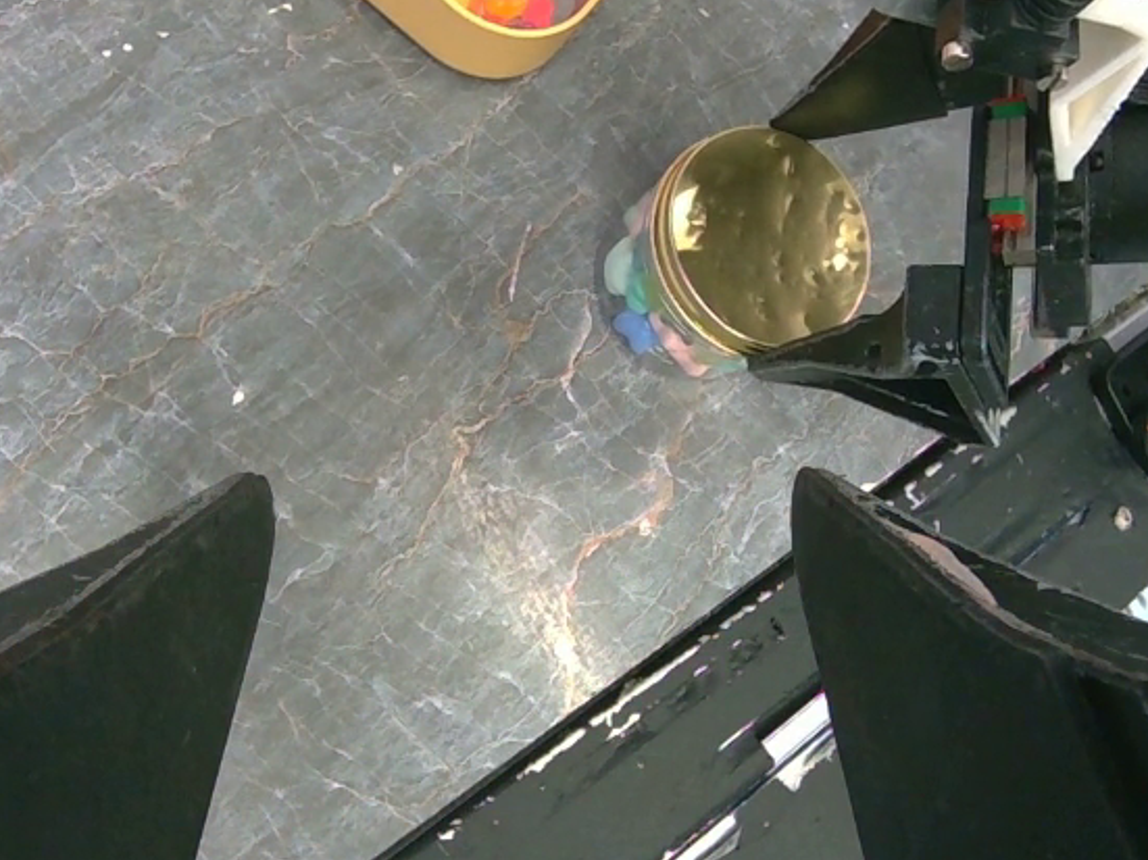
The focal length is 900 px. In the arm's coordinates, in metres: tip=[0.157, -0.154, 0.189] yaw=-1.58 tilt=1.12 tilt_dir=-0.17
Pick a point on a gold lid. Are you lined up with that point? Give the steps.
Gold lid: at (761, 225)
Going straight down, the gripper lands at: (364, 534)
Offset right in the image ~ 0.125 m
Offset up in the image ~ 0.106 m
Image right, in the arm's axes = (cos(yaw), sin(yaw)) = (cos(-1.58), sin(-1.58)) = (-0.009, -1.000)
Image up, in the arm's axes = (-sin(yaw), cos(yaw)) = (1.000, -0.009)
Move = offset right * image right + offset up * image up = 0.125 * (-0.009, -1.000) + 0.106 * (1.000, -0.009) = (0.105, -0.126) m
Target = tip + move = (0.157, -0.154) + (0.105, -0.126) = (0.262, -0.280) m
Length of the move = sqrt(0.105**2 + (-0.126)**2) = 0.164 m
Lined up (within 0.02 m)? 0.164 >= 0.02, so no
